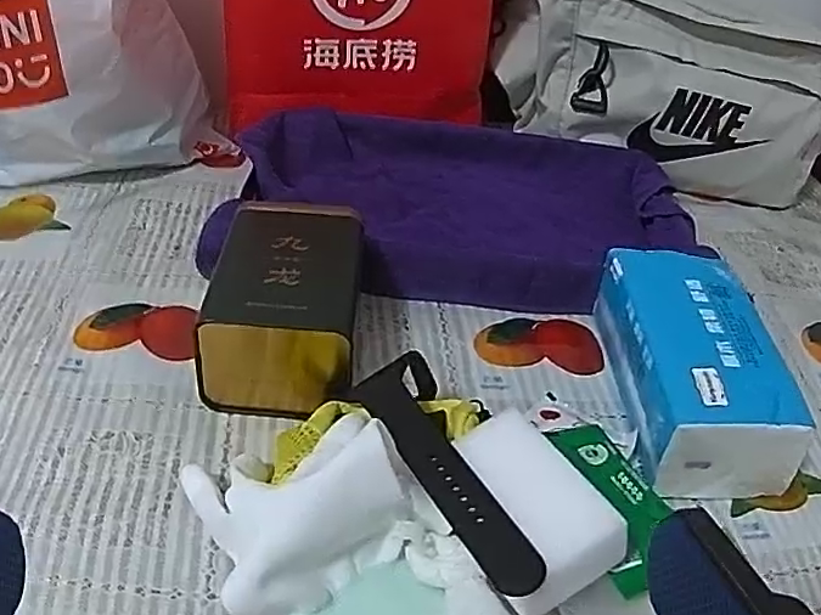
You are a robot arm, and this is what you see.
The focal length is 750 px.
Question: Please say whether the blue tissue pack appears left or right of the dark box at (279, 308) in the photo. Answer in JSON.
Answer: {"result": "right"}

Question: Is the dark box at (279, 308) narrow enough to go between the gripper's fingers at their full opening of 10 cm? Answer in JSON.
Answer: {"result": true}

